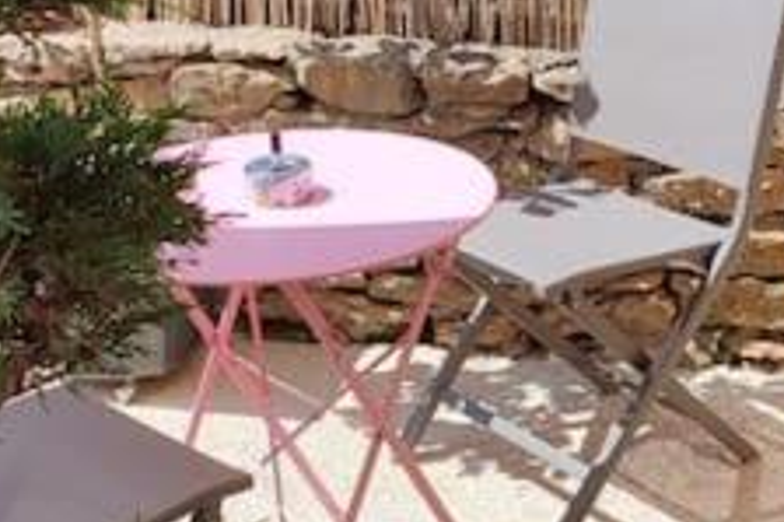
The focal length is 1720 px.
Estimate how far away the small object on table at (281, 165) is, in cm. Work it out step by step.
Opposite edges: (254, 155), (310, 206)
Real size ≈ 12.4 cm
Size in the image = sqrt((310 - 254)^2 + (206 - 155)^2) = 76 px
Distance from the camera = focal length * real size / size in the image = 1720 * 12.4 / 76 = 280.6 cm
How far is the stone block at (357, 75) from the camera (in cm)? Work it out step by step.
Opposite edges: (297, 81), (417, 81)
Real size ≈ 27.6 cm
Size in the image = 417 - 297 = 120 px
Distance from the camera = focal length * real size / size in the image = 1720 * 27.6 / 120 = 395.6 cm
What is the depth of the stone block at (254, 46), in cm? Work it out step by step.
Opposite edges: (207, 39), (311, 45)
Real size ≈ 24.3 cm
Size in the image = sqrt((311 - 207)^2 + (45 - 39)^2) = 104 px
Distance from the camera = focal length * real size / size in the image = 1720 * 24.3 / 104 = 401.9 cm
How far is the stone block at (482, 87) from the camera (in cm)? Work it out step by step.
Opposite edges: (421, 86), (531, 86)
Real size ≈ 24.9 cm
Size in the image = 531 - 421 = 110 px
Distance from the camera = focal length * real size / size in the image = 1720 * 24.9 / 110 = 389.3 cm
